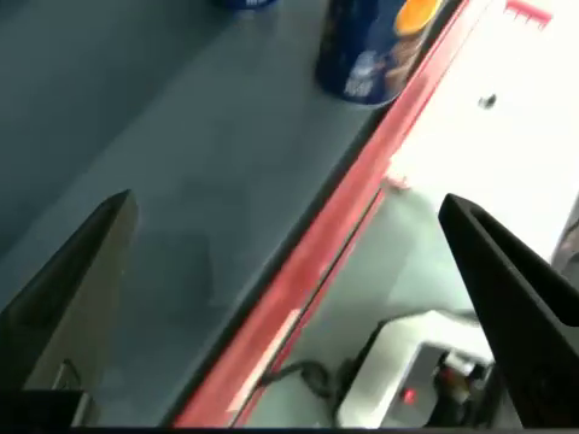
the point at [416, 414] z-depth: 33.8 in
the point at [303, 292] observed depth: 9.9 in
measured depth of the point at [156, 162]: 10.6 in
